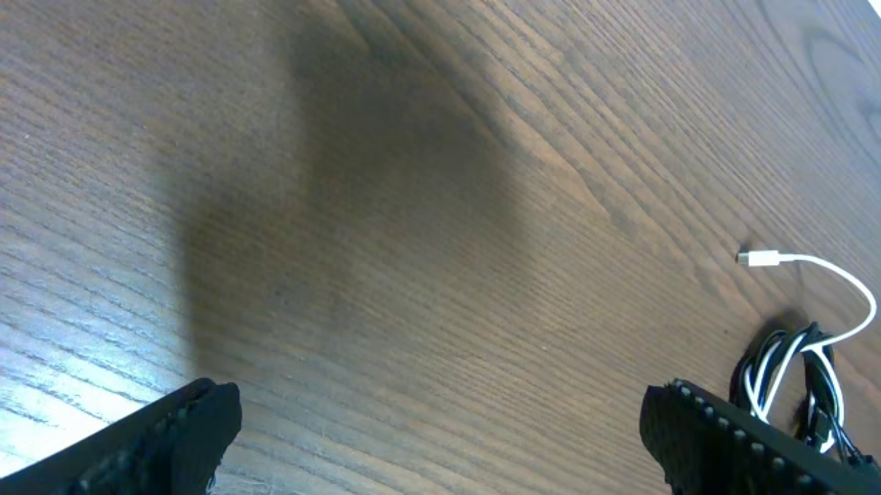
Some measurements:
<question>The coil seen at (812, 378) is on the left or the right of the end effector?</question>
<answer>right</answer>
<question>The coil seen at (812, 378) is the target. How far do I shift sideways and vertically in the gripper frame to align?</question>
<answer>right: 27.9 cm, then down: 16.3 cm</answer>
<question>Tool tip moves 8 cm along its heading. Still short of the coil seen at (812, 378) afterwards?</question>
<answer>yes</answer>
